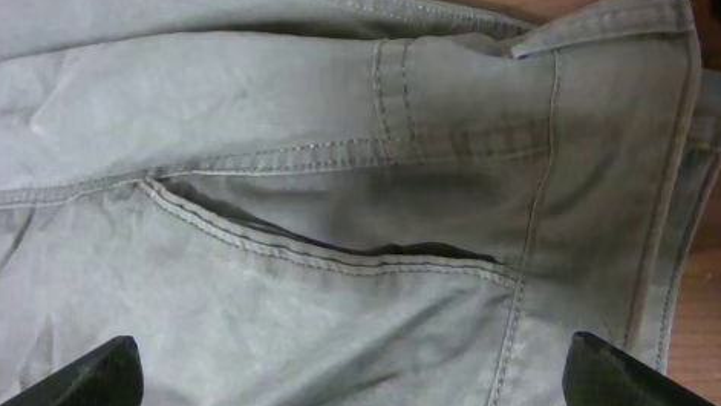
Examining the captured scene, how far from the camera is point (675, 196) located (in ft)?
0.632

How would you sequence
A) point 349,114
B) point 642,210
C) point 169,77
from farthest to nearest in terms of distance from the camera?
1. point 169,77
2. point 349,114
3. point 642,210

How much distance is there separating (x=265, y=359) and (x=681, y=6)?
0.223m

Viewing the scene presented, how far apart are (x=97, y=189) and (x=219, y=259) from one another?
0.085 metres

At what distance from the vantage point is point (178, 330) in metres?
0.237

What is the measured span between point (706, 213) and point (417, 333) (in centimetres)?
12.0

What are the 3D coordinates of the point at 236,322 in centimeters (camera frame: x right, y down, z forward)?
(-5.8, 5.5, 23.0)

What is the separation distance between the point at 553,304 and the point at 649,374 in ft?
0.403

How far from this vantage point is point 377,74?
0.228 metres

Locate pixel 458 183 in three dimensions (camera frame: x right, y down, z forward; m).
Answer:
(0.042, -0.009, 0.217)

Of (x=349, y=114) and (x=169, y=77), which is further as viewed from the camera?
(x=169, y=77)

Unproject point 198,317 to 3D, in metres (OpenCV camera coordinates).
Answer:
(-0.077, 0.055, 0.235)

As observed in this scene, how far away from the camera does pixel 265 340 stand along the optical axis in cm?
22.5

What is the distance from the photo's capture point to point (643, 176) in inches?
7.61

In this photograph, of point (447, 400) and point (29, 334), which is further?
point (29, 334)

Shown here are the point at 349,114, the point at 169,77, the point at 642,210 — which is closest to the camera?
the point at 642,210

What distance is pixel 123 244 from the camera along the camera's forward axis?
0.249 meters

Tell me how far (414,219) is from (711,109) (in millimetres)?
122

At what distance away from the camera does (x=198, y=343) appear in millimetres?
233

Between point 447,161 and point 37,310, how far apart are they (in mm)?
227

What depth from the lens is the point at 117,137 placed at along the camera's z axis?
0.257 metres

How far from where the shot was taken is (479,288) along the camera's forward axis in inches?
8.06

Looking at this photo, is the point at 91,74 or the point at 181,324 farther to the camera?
the point at 91,74
